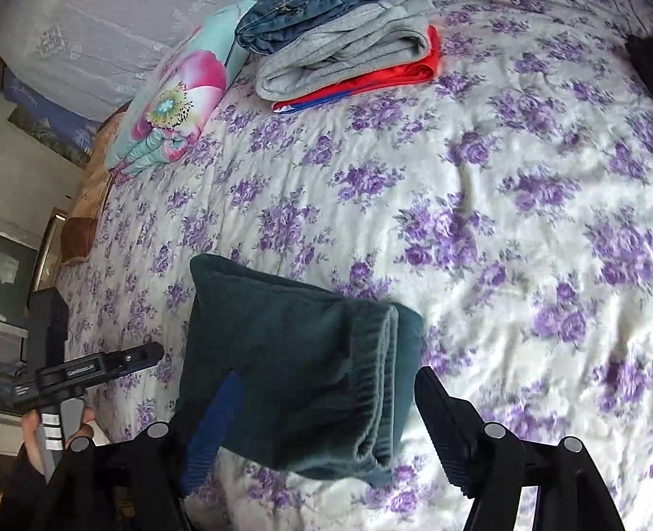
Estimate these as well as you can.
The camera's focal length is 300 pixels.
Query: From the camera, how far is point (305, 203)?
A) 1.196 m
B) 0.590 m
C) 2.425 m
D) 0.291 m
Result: D
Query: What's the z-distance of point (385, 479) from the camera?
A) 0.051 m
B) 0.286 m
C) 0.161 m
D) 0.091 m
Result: C
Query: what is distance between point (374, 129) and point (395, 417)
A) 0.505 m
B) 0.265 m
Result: B
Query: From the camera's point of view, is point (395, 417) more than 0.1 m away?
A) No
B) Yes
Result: B
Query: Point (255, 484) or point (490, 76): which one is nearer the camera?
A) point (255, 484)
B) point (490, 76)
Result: A
